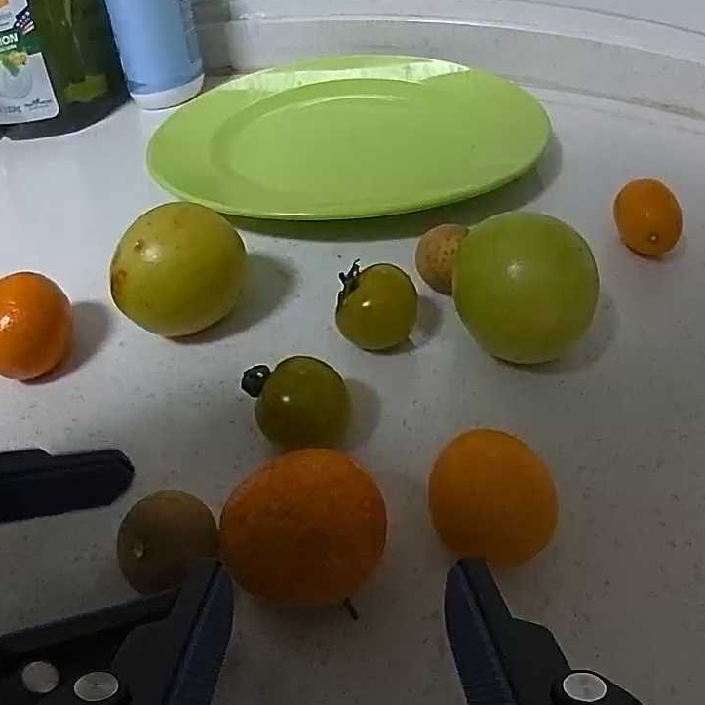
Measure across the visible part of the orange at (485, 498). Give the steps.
Physical span ~ 3.2 cm
Opposite edges: (428, 498), (556, 498)
Span in the image = 556 - 428 = 128 px
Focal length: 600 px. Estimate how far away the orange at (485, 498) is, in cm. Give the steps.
Distance from the camera = focal length * physical span / span in the image = 600 * 3.2 / 128 = 15.0 cm
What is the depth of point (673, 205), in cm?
21.6
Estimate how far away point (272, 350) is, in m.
0.214
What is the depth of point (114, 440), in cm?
19.3
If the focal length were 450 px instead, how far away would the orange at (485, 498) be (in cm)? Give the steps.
Distance from the camera = focal length * physical span / span in the image = 450 * 3.2 / 128 = 11.2 cm
